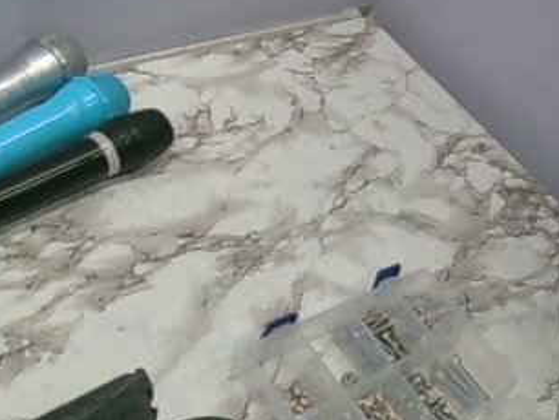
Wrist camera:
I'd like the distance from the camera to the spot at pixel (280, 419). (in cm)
52.7
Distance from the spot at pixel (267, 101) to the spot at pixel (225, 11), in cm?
11.2
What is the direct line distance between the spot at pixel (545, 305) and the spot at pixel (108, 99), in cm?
45.3
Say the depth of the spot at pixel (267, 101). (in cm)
77.7
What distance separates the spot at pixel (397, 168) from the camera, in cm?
76.7
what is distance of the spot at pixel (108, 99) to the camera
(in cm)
64.4
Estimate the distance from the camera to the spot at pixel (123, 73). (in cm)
74.1
